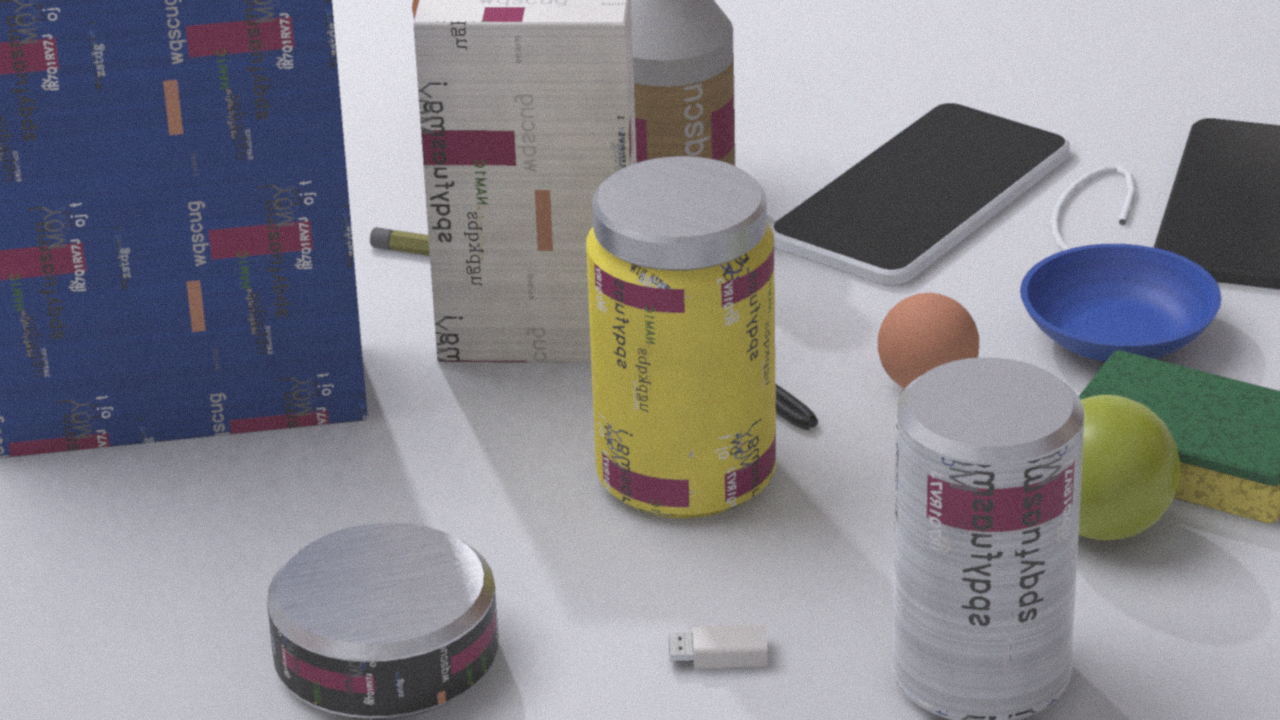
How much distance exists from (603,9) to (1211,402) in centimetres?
29.3

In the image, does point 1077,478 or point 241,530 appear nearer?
point 1077,478

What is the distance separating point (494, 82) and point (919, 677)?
0.32 m

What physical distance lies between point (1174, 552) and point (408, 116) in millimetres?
498

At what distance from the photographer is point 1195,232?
1.50m

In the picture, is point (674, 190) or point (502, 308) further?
point (502, 308)

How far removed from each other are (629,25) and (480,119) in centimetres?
7.2

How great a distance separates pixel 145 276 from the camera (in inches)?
53.30

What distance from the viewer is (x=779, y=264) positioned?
1.51 metres

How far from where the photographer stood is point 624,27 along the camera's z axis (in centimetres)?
135.3

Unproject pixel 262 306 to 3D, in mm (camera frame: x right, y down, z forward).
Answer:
(-154, -22, 1369)

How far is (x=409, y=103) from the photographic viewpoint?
1.65 m

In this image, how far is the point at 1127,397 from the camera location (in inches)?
53.53

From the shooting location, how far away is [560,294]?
4.663 feet

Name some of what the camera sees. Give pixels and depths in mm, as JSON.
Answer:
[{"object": "plug", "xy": [721, 646], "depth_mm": 1251}, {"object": "ball", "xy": [925, 336], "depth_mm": 1384}]

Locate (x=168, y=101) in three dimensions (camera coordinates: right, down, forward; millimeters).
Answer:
(-185, -101, 1314)

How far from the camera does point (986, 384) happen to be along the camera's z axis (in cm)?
119.0
